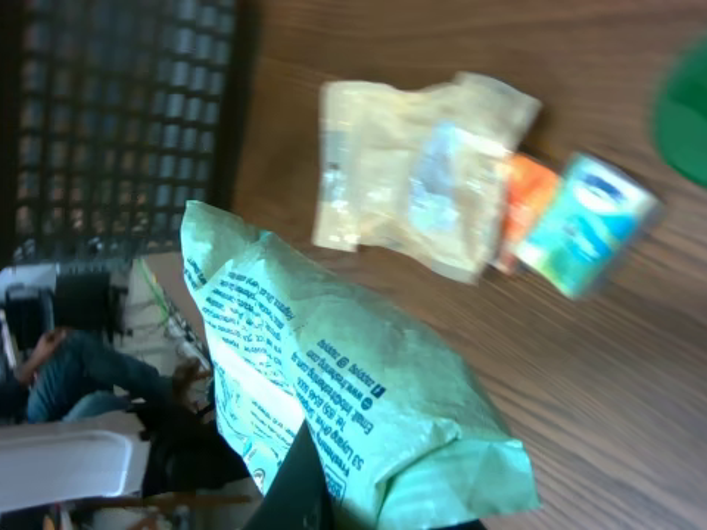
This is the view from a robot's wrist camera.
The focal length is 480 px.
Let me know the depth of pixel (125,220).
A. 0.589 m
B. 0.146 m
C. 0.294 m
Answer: A.
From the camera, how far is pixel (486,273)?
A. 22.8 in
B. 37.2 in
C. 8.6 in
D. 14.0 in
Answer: D.
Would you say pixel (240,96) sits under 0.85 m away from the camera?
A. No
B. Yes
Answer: B.
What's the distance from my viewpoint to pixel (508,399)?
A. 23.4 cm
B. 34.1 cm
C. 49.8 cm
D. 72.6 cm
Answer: B.
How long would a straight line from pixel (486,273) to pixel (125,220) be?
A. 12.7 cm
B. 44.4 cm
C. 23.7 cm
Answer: B.
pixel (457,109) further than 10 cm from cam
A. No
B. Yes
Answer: B.
